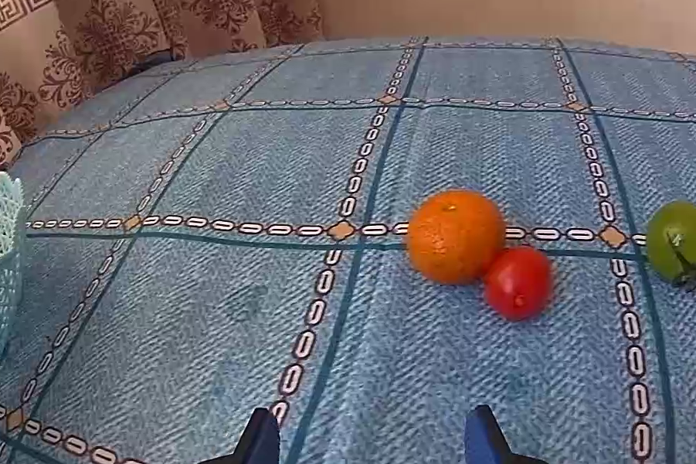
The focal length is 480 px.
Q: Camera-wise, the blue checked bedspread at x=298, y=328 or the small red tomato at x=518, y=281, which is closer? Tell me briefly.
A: Looks like the small red tomato.
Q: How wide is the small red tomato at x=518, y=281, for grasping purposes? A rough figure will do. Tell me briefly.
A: About 25 mm across.
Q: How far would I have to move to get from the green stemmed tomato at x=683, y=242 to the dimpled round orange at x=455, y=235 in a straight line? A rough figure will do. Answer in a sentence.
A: That's roughly 92 mm.
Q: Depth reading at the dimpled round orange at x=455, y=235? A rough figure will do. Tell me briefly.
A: Maybe 172 mm.
